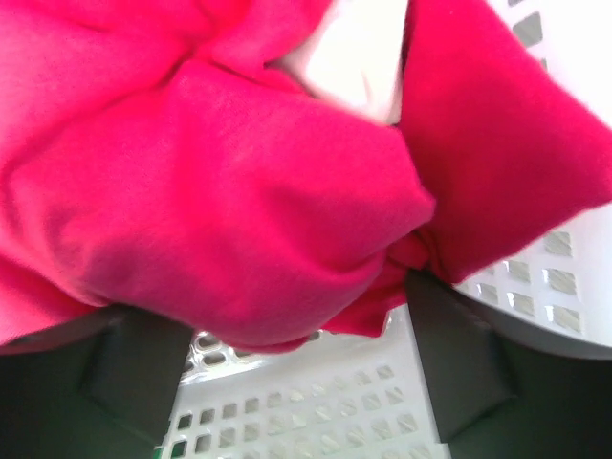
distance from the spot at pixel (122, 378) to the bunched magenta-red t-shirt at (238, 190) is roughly 52 mm
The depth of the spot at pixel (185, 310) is 94 mm.
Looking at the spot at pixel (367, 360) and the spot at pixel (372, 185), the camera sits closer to the spot at pixel (372, 185).
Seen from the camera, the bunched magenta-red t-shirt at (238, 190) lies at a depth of 85 mm.
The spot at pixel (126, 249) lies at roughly 85 mm from the camera.
